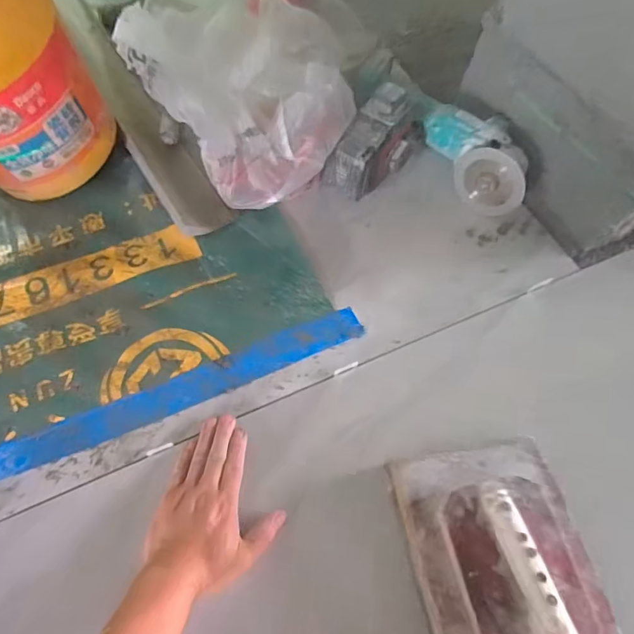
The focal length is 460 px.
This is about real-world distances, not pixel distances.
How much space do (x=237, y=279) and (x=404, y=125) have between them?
306mm

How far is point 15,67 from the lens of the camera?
1.659ft

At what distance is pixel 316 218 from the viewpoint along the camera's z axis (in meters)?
0.662

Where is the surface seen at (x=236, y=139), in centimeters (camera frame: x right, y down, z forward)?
(-10.7, -22.8, 59.0)

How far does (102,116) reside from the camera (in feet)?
2.058

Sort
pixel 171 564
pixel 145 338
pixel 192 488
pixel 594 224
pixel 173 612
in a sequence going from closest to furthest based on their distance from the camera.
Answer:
pixel 173 612 → pixel 171 564 → pixel 192 488 → pixel 145 338 → pixel 594 224

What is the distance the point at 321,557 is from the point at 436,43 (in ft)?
3.131

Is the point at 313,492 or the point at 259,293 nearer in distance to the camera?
the point at 313,492

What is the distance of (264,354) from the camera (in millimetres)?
571

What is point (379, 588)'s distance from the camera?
1.590ft

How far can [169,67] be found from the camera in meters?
0.515

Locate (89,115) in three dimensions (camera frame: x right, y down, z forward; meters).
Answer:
(-0.312, -0.273, 0.598)

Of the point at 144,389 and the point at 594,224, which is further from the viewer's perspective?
the point at 594,224

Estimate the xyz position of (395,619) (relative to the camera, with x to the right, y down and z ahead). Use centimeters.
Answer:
(7.7, 31.1, 47.2)

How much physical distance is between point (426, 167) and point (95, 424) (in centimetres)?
58.8

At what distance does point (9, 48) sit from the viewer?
494mm

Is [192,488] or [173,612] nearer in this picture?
[173,612]

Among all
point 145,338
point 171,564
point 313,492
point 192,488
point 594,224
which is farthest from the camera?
point 594,224

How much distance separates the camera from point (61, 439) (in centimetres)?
49.9

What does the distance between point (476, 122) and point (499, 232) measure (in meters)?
0.153

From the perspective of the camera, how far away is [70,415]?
0.513m

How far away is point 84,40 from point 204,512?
0.843 metres

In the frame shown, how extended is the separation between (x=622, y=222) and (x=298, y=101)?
0.427 metres
